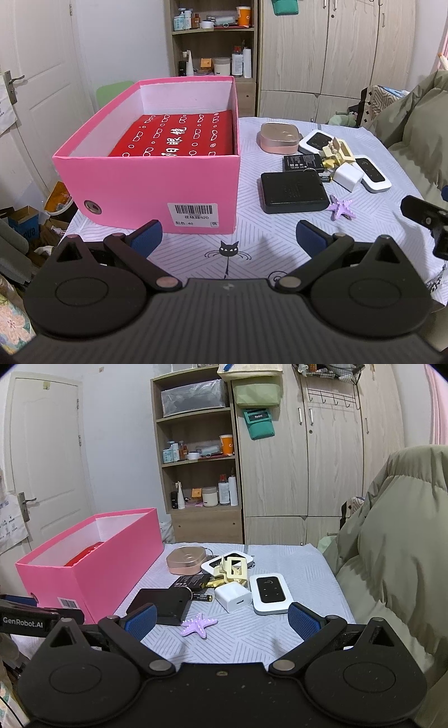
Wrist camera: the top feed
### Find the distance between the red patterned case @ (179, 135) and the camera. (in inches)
About 14.3 in from the camera.

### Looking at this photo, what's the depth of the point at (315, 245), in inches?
Somewhere near 4.3 in.

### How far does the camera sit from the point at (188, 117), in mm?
Estimated at 415 mm.

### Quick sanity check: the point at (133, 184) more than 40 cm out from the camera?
No

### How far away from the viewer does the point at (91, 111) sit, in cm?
It's about 140.6 cm away.

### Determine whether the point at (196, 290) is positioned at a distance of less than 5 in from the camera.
Yes

